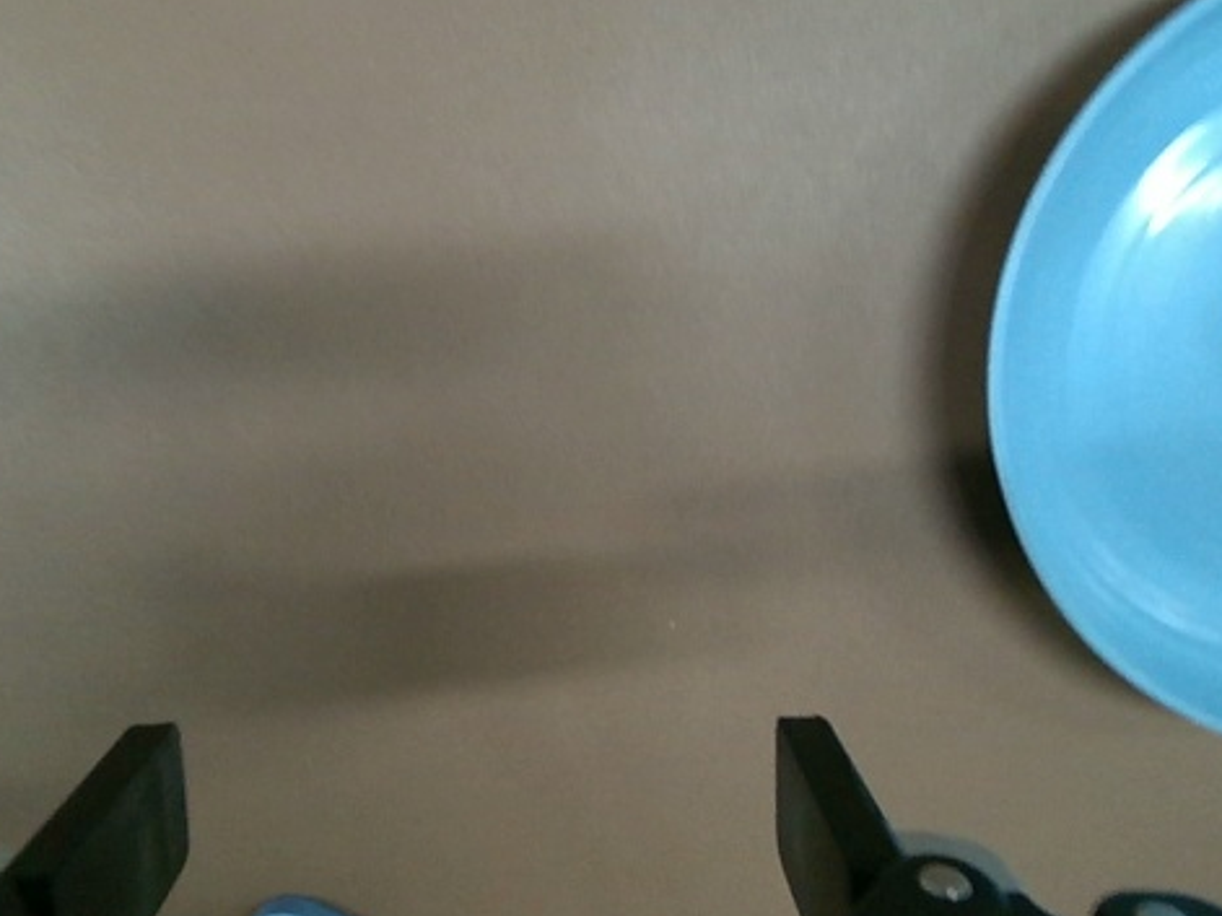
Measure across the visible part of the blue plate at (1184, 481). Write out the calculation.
Physical span ≈ 16.4 cm
Edges: (1180, 11), (1180, 712)
Apparent span = 712 − 11 = 701 px
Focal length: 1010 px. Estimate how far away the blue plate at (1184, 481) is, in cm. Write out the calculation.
Depth = focal length × physical span ÷ apparent span = 1010 × 16.4 ÷ 701 = 23.6 cm
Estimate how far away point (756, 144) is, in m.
0.250
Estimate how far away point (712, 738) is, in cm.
27.2
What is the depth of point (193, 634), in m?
0.271
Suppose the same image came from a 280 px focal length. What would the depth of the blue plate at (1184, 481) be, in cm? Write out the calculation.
Depth = focal length × physical span ÷ apparent span = 280 × 16.4 ÷ 701 = 6.6 cm
